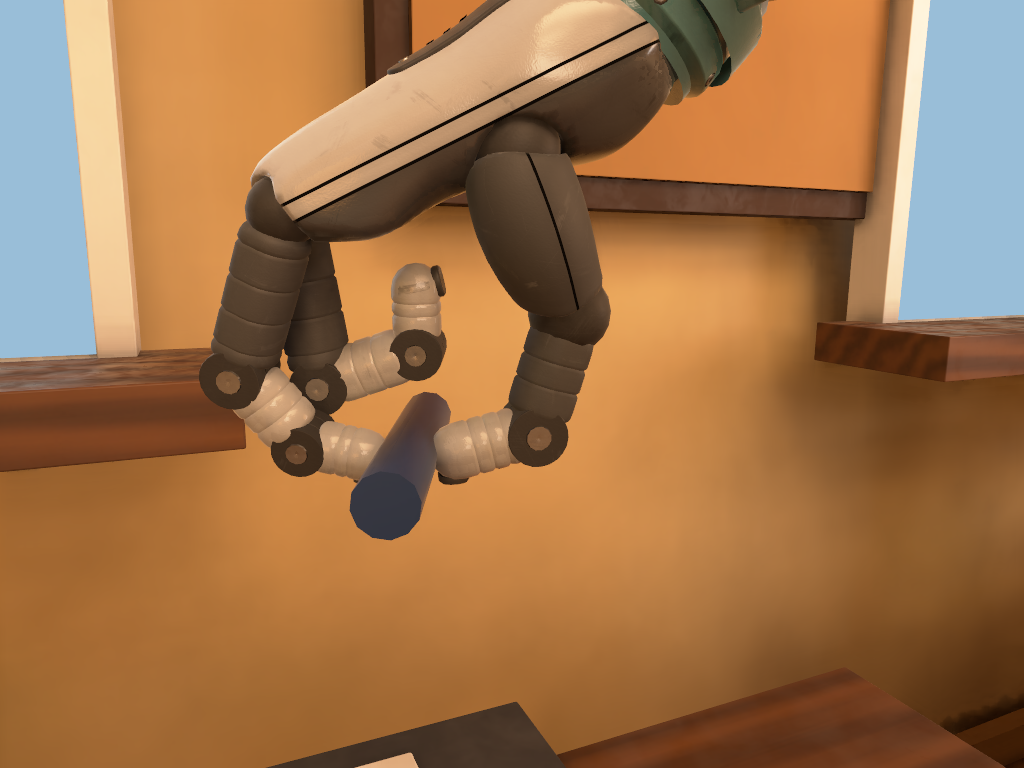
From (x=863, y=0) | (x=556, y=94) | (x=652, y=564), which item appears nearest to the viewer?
(x=556, y=94)

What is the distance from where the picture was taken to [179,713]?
0.96m

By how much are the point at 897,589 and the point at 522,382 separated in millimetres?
1614

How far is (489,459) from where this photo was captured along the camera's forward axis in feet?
0.65

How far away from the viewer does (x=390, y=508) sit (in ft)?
0.52

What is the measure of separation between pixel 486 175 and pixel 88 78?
65.8 centimetres

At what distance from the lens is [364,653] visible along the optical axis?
3.458ft

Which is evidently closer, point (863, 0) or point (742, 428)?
point (863, 0)

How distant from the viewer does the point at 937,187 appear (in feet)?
3.82

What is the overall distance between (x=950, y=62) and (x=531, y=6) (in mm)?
1254

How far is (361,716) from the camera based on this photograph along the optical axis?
1.07m

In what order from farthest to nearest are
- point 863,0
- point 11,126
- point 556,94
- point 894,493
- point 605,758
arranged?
point 894,493, point 863,0, point 11,126, point 605,758, point 556,94

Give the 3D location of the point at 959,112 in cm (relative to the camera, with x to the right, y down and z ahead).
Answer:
(71.5, -43.4, 115.8)

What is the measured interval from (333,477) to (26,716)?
459 millimetres

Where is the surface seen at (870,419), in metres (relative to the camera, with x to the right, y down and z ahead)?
(0.697, 0.069, 1.408)

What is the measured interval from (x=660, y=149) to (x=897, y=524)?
3.283 feet

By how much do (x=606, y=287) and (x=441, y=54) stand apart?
3.171ft

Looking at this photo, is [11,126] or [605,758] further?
[11,126]

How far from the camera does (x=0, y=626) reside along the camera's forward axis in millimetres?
858

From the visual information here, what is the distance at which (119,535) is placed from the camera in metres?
0.90

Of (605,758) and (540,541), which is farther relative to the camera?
(540,541)

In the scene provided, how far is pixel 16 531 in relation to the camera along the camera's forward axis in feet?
2.79

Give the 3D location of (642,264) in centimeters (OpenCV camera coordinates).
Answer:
(20.5, -18.8, 113.9)
